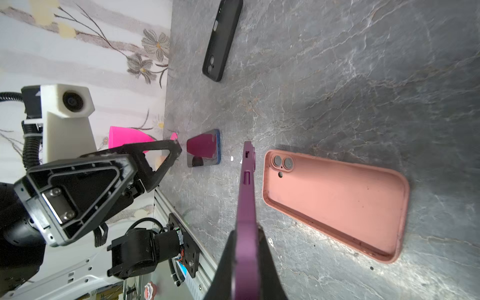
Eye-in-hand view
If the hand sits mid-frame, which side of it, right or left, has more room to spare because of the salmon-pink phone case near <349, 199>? left
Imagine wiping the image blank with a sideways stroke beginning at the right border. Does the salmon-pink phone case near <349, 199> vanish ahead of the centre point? yes
